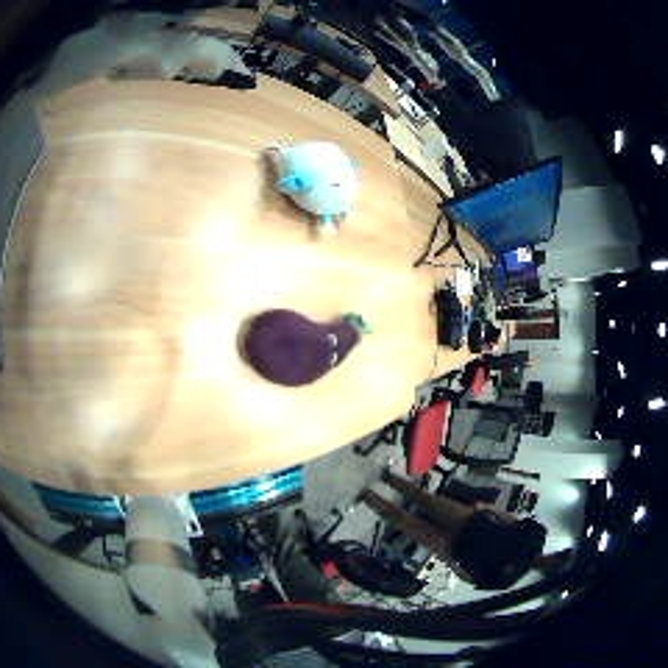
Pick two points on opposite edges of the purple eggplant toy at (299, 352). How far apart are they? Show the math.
True size ~ 7.9 cm
Endpoints: (297, 386), (303, 314)
Size in the image = sqrt((303 - 297)**2 + (386 - 314)**2) = 72 px
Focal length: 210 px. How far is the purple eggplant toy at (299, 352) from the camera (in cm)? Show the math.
Distance = focal length * true size / size in the image = 210 * 7.9 / 72 = 23.0 cm
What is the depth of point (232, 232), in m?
0.25
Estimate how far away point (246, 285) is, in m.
0.26
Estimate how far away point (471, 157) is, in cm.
146.6
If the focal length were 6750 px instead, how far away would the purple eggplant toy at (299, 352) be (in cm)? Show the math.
Distance = focal length * true size / size in the image = 6750 * 7.9 / 72 = 740.6 cm
